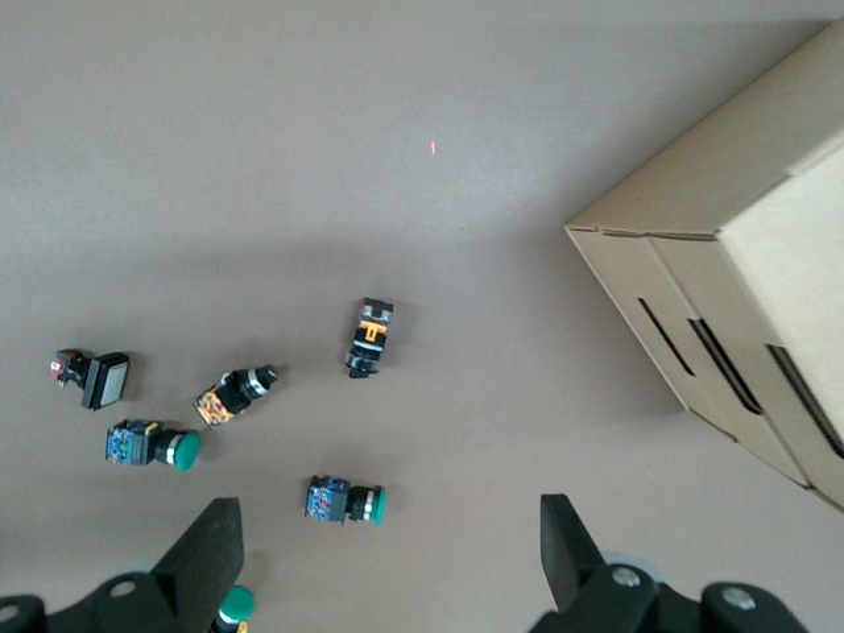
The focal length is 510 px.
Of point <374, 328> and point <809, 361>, point <374, 328> is lower.
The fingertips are 0.35 metres off the table.
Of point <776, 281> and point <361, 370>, point <776, 281> is higher.
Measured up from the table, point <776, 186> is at 0.25 metres.
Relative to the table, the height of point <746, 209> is 0.25 metres.
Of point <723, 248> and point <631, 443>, point <631, 443> is lower.
